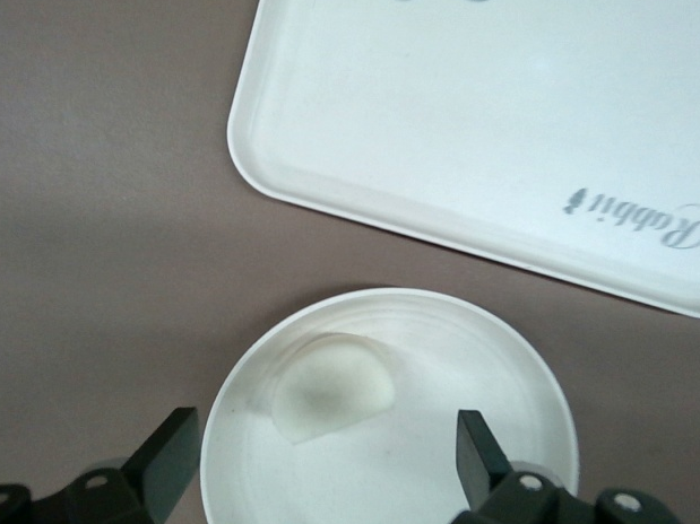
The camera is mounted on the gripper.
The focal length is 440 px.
Find a plate. Give the pixel, then the depth in millimetres.
<442, 469>, 244 mm
Give me the range from the camera to pixel <543, 264>. Give it in millimetres.
236 mm
Estimate how far from the lens pixel <588, 498> is. Give it in millimetres.
248 mm
